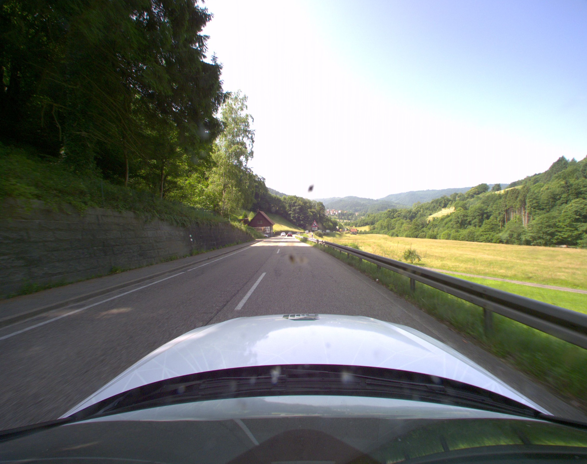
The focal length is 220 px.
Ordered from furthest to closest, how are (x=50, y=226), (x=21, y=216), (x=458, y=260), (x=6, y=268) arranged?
(x=458, y=260)
(x=50, y=226)
(x=21, y=216)
(x=6, y=268)

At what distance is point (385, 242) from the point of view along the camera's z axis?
7748mm

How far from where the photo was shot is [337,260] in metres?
11.6

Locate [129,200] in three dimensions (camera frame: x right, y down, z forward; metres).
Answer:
(-7.88, -1.40, 10.31)

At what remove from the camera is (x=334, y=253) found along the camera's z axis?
1354 centimetres

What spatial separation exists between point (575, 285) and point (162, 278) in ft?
212

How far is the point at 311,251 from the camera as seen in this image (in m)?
17.3

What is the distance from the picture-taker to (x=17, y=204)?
5.63 meters

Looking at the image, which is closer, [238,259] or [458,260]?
[238,259]

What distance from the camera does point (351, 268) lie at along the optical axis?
888 cm

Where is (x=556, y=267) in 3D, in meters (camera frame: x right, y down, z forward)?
(58.98, 8.27, 50.02)

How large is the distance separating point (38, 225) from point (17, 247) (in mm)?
817

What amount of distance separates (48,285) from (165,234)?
20.1 ft

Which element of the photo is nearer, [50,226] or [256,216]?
[50,226]

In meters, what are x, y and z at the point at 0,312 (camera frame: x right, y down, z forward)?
(-5.64, 1.52, 4.16)

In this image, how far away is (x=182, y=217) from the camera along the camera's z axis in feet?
45.1

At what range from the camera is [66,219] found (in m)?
6.76

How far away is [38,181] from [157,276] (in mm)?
4461

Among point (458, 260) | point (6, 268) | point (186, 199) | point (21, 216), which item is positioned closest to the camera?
point (6, 268)

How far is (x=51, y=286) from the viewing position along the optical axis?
587cm

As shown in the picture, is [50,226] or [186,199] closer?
[50,226]

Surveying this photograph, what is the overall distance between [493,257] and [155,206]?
3358 inches

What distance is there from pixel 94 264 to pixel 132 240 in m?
2.04
